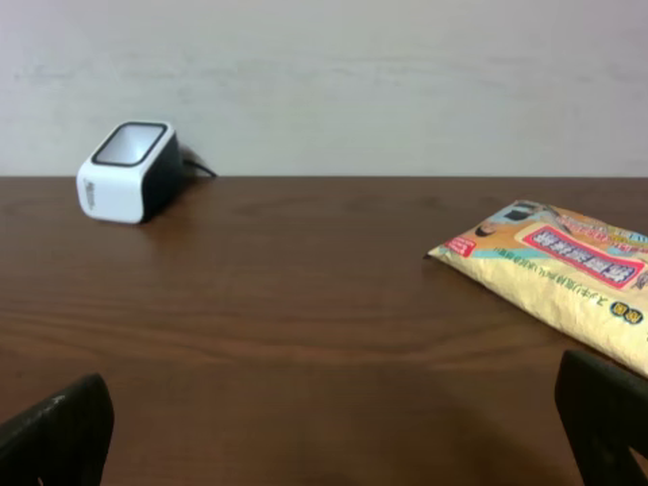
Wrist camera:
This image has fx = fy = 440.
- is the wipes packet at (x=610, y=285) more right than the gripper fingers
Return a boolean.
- True
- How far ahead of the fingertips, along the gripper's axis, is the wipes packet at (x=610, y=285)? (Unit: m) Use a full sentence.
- For the fingertips to be even with the wipes packet at (x=610, y=285), the arm must advance 0.213 m.
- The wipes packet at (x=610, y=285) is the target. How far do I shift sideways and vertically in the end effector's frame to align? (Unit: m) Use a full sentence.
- To center the wipes packet at (x=610, y=285) on the tool axis, the gripper moves 0.216 m right and 0.094 m down.
